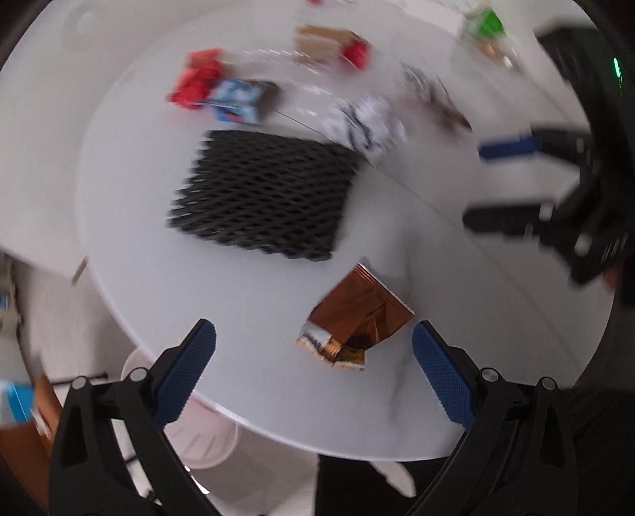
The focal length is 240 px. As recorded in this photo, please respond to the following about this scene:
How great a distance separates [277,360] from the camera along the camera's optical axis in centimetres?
14.4

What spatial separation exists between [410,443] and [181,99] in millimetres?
371

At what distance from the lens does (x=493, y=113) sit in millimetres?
244

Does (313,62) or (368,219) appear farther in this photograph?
(313,62)

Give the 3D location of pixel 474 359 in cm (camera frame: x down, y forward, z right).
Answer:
(7.7, 14.5, 12.2)

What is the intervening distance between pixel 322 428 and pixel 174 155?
0.853ft

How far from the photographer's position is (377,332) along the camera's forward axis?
0.447 ft

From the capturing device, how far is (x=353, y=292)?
0.154m

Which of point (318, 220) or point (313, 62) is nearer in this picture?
point (318, 220)

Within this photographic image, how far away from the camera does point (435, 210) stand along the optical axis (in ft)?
0.599

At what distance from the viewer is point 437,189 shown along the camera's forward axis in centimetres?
18.9

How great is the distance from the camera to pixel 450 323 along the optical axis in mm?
154

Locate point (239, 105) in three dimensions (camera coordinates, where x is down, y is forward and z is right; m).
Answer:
(-0.131, 0.173, -0.063)

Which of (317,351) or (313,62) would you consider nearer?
(317,351)

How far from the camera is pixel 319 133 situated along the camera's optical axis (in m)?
0.203

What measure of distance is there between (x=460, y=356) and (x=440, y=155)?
19.9 centimetres

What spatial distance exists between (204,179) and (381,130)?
0.138m

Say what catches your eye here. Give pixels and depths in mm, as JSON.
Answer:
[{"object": "copper foil wrapper", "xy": [355, 317], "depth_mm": 141}, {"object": "table", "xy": [246, 293], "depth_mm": 157}, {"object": "pink bin", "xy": [198, 437], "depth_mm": 389}]
